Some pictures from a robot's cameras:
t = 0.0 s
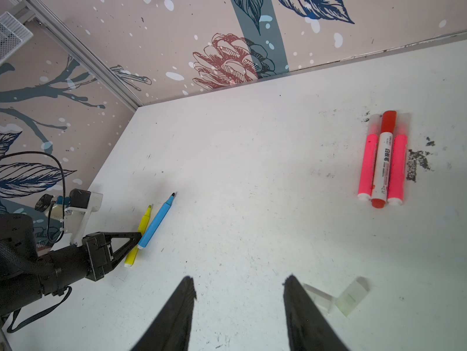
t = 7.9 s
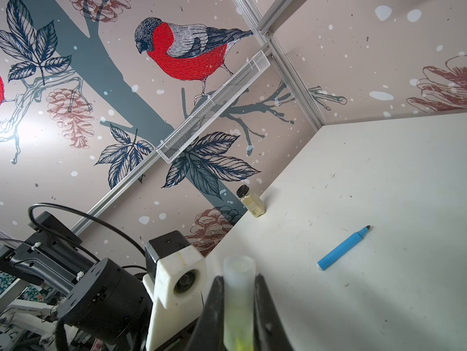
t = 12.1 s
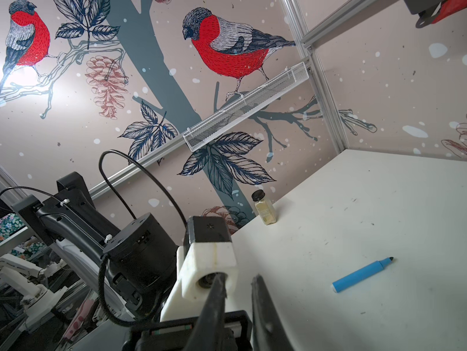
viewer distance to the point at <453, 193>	0.395 m.
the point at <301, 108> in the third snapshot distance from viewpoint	0.769 m.
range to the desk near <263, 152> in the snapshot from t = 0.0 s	0.386 m.
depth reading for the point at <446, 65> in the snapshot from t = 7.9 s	0.402 m.
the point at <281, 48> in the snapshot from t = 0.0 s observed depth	0.456 m.
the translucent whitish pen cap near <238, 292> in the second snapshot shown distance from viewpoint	0.086 m.
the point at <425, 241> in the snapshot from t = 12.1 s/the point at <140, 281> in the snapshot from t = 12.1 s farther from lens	The point at <425, 241> in the snapshot from t = 12.1 s.
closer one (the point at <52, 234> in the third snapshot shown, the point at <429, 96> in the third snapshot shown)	The point at <52, 234> in the third snapshot shown.
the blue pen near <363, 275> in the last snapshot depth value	0.357 m.
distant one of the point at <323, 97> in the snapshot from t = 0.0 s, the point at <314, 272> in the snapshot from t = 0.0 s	The point at <323, 97> in the snapshot from t = 0.0 s.
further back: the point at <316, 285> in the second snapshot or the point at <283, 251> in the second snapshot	The point at <283, 251> in the second snapshot.
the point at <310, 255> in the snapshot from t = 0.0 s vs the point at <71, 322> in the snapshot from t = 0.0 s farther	The point at <71, 322> in the snapshot from t = 0.0 s.
